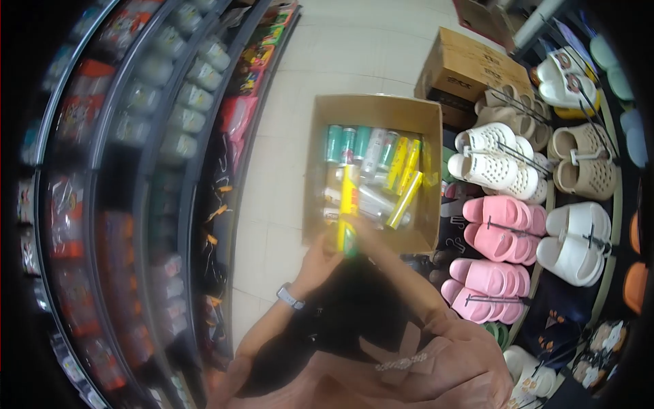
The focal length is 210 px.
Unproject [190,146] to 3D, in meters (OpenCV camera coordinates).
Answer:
(-0.748, -0.353, 0.863)

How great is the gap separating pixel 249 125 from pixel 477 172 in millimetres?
1314

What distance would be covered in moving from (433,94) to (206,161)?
128.1cm

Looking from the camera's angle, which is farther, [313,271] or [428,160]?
[428,160]

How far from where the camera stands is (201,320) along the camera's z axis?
112.3cm

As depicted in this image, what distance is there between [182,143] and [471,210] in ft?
4.279

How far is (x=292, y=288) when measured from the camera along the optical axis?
0.400m

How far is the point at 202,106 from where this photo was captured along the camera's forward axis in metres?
0.819

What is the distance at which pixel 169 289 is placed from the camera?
84.7 cm

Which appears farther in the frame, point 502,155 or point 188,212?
point 188,212

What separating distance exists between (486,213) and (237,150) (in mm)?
1383

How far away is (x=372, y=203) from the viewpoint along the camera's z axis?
78.2 cm

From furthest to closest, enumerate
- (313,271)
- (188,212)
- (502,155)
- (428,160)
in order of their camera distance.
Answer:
(188,212), (428,160), (502,155), (313,271)

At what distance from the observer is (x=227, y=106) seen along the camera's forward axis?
1.128 m

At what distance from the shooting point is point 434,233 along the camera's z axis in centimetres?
59.2

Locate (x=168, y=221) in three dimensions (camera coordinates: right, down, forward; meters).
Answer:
(-0.876, 0.038, 0.853)

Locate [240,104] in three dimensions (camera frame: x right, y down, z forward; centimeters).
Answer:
(-61.6, -72.1, 114.6)

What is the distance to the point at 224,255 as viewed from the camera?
1319mm

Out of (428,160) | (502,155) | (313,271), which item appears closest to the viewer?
(313,271)

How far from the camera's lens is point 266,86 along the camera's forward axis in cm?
127.5

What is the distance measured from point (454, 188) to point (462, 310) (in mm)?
715

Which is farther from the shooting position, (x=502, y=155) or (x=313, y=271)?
(x=502, y=155)

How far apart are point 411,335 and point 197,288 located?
1.370 meters
